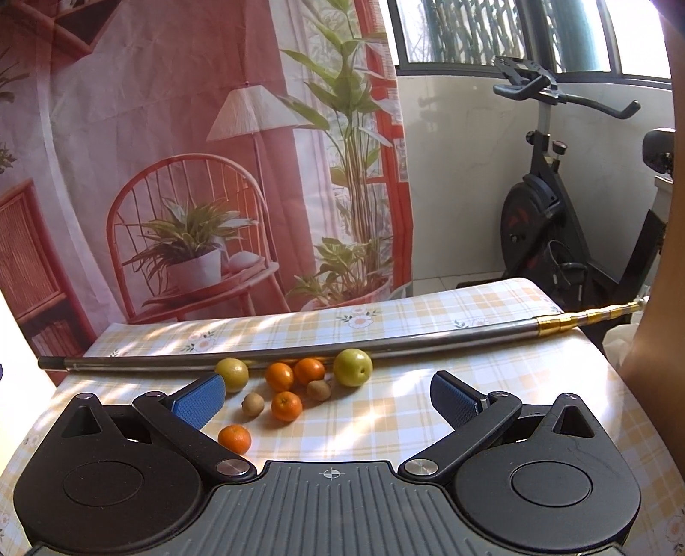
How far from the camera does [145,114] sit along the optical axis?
21.26 inches

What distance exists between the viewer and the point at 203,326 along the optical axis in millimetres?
582

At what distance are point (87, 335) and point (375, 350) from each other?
0.710 metres

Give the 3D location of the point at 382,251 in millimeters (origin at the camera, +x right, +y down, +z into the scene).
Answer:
(176, -158, 1037)

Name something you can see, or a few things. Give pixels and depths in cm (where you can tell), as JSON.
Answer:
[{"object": "long metal pole", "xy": [428, 340], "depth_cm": 40.6}, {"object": "exercise bike", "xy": [557, 223], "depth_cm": 85.8}, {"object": "green apple", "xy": [352, 367], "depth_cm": 37.4}, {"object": "tabletop", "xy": [428, 411]}, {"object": "yellow-green fruit", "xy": [232, 374], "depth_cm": 39.6}]

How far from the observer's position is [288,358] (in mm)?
425

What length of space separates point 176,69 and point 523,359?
34.37 inches

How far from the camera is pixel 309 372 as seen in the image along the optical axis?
1.293ft

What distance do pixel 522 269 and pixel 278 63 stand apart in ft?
3.702

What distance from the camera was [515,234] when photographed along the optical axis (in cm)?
114.8

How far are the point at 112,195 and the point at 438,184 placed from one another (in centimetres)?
125.7

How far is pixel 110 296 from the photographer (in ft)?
2.160

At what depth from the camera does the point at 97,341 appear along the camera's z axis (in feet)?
1.943

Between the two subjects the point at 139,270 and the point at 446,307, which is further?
the point at 139,270

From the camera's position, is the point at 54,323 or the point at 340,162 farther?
the point at 340,162

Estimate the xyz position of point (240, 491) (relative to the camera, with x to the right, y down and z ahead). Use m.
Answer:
(-0.017, 0.036, 0.051)

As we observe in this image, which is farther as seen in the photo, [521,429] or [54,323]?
[54,323]

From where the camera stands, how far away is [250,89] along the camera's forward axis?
636mm
